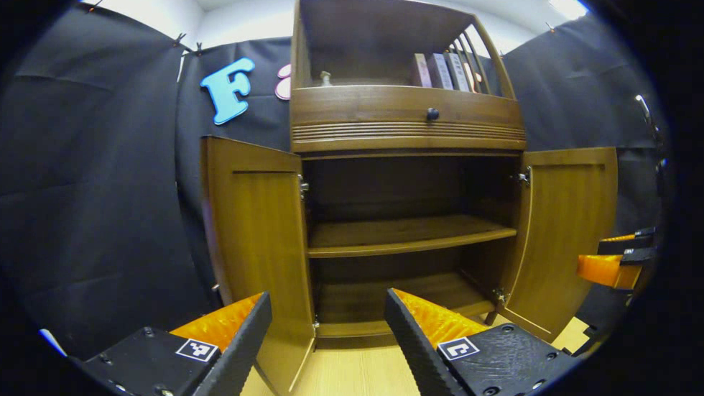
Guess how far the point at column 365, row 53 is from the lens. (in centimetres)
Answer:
Around 71.9 centimetres.
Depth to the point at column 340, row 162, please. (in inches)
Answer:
About 29.9 inches from the camera.
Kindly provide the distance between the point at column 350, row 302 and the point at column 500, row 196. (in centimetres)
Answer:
I'd say 56.4 centimetres.
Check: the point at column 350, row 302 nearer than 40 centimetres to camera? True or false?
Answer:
False
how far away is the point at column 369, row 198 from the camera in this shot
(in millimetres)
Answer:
Roughly 778 millimetres from the viewpoint.
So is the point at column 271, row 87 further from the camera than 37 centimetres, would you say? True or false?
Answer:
True
